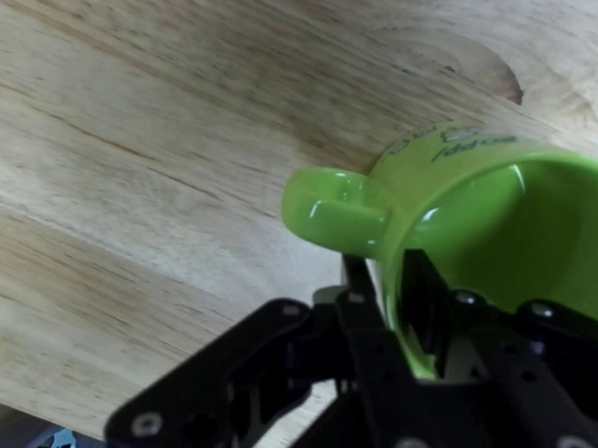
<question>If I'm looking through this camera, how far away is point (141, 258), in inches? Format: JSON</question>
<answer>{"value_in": 9.5}</answer>
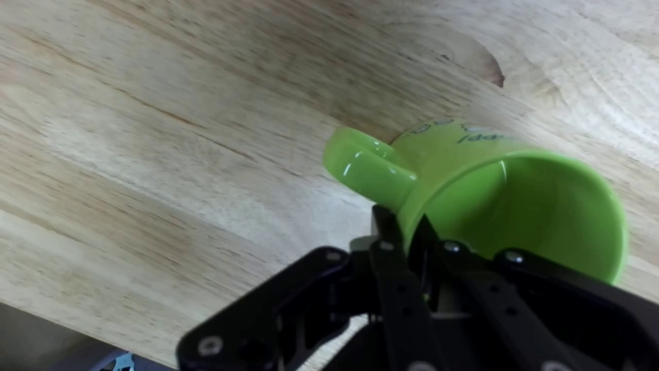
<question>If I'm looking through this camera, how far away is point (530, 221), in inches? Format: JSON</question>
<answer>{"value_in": 7.9}</answer>
